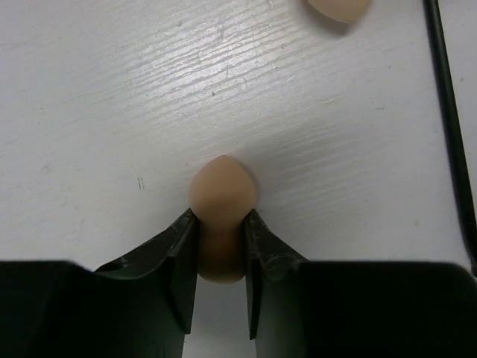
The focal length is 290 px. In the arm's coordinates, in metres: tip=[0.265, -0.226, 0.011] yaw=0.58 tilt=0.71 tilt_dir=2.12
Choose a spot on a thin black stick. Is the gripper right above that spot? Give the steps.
Thin black stick: pixel (463, 190)
Going straight down, the gripper lands at: (222, 214)
Gap right in the picture ≈ 0.121 m
Gap up in the picture ≈ 0.013 m
Picture right, in the arm's axes = (cos(yaw), sin(yaw)) = (cos(0.58), sin(0.58)) = (0.836, 0.548)
Picture up, in the arm's axes = (-sin(yaw), cos(yaw)) = (-0.548, 0.836)
Move = gap right × picture right + gap up × picture up = 0.121 × (0.836, 0.548) + 0.013 × (-0.548, 0.836) = (0.094, 0.077) m
Goal = tip + move = (0.265, -0.226) + (0.094, 0.077) = (0.359, -0.149) m
Length of the move = √(0.094² + 0.077²) = 0.122 m
Lined up (within 0.02 m)? 0.122 ≥ 0.02, so no
